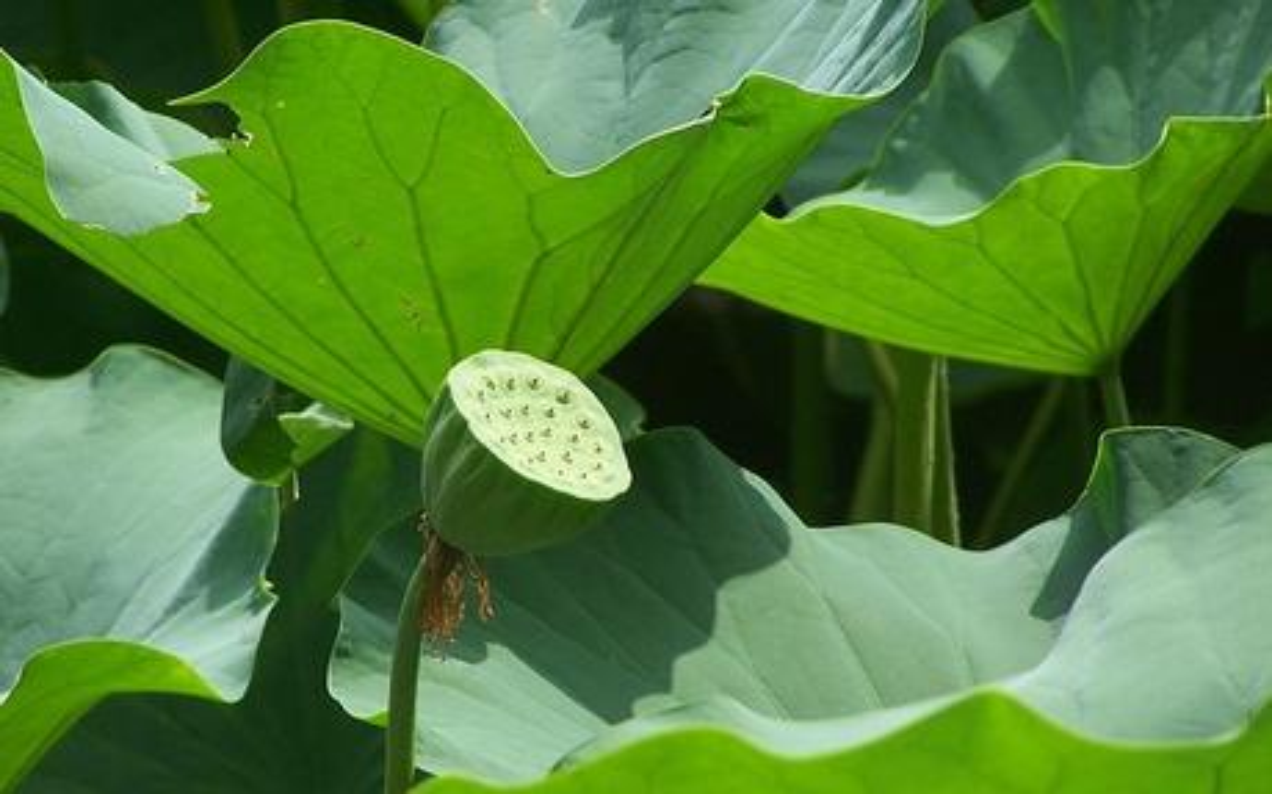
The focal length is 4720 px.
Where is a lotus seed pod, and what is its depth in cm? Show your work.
Position in the image: (518, 455)
Opposite edges: (424, 496), (609, 416)
Size in the image = sqrt((609 - 424)^2 + (496 - 416)^2) = 202 px
Physical size ≈ 9.3 cm
Distance from the camera = focal length * physical size / size in the image = 4720 * 9.3 / 202 = 217.3 cm
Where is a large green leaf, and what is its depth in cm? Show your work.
Position in the image: (739, 607)
Opposite edges: (333, 681), (1229, 449)
Size in the image = sqrt((1229 - 333)^2 + (681 - 449)^2) = 926 px
Physical size ≈ 48.5 cm
Distance from the camera = focal length * physical size / size in the image = 4720 * 48.5 / 926 = 247.2 cm
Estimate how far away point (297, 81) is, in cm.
236.3
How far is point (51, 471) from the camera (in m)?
2.73
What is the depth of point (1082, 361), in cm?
281.5
